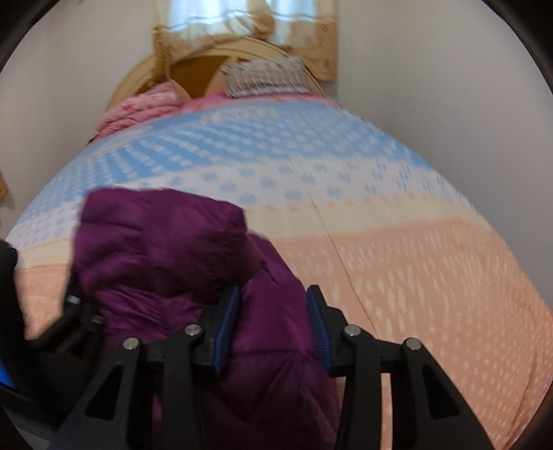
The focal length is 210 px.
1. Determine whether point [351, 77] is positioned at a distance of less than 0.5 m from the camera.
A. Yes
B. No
B. No
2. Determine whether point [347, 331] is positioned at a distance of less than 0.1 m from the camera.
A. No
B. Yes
B. Yes
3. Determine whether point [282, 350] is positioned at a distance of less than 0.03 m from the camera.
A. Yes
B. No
B. No
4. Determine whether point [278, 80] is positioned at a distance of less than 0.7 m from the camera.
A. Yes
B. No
B. No
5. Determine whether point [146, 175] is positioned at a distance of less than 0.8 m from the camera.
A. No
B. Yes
B. Yes
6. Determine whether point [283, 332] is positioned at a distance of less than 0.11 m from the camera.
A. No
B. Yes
B. Yes
